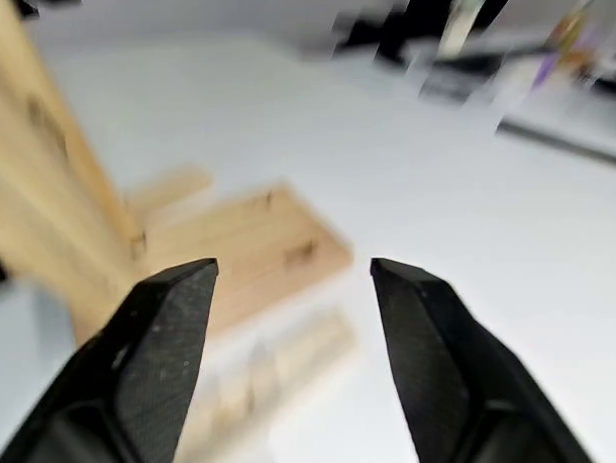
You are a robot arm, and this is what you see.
Prompt: distance camera the point at (x=42, y=404)
Response: 4.9 cm

Prompt: distance camera the point at (x=398, y=377)
Response: 8.0 cm

Prompt: distance camera the point at (x=512, y=442)
Response: 4.9 cm

Prompt: distance camera the point at (x=178, y=353)
Response: 7.2 cm

Prompt: distance camera the point at (x=193, y=354)
Response: 8.3 cm

Prompt: distance camera the point at (x=69, y=455)
Response: 4.8 cm

Prompt: I want to know how far the point at (x=35, y=420) is from the camera.
Response: 4.6 cm

Prompt: I need the actual distance from the point at (x=69, y=455) to the point at (x=193, y=354), not the on-screen one.
Response: 3.6 cm

